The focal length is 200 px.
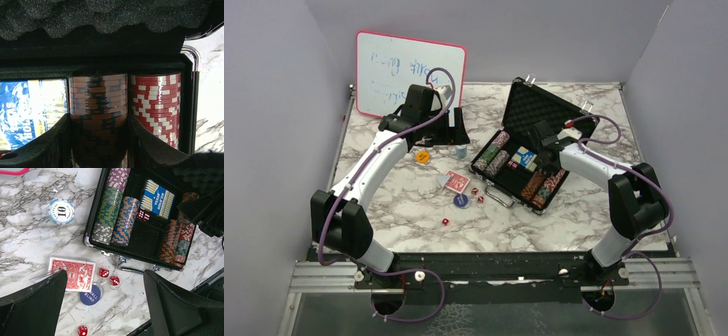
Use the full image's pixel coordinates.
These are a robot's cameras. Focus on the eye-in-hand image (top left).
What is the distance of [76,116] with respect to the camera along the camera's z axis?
0.406 ft

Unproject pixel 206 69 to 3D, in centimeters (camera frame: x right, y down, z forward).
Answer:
(8.5, -1.3, 17.7)

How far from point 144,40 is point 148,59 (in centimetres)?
1.4

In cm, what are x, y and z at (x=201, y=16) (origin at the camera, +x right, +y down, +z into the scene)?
(5.0, -3.8, 11.2)

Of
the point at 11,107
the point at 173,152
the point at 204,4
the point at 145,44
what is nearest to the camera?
the point at 173,152

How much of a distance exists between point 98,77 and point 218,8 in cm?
7.3

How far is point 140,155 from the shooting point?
0.071 metres

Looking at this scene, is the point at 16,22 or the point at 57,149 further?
the point at 16,22

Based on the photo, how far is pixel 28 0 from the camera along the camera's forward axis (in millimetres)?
98

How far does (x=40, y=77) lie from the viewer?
0.163 metres

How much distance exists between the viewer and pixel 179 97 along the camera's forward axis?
0.144 m

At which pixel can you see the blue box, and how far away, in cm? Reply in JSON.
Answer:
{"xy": [15, 108], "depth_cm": 16.6}

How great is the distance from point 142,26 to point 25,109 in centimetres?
11.7

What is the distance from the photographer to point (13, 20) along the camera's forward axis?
118mm

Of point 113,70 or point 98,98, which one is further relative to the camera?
point 113,70

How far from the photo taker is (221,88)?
7.07 inches

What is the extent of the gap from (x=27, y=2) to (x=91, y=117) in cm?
7.1

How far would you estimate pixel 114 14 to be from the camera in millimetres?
122
